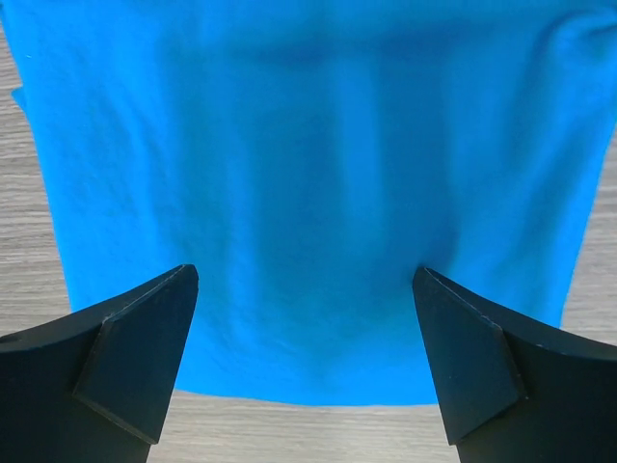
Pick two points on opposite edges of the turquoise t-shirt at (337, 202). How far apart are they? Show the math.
Actual span ~ 21.9 cm
Edges: (49, 202), (591, 202)
Span in pixels = 591 - 49 = 542 px
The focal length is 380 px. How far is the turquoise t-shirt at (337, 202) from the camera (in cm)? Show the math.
Distance from the camera = focal length * actual span / span in pixels = 380 * 21.9 / 542 = 15.4 cm
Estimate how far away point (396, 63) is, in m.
0.129
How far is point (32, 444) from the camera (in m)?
0.067
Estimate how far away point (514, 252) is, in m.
0.144
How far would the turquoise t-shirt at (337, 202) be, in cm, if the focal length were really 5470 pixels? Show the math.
Distance from the camera = focal length * actual span / span in pixels = 5470 * 21.9 / 542 = 221.0 cm
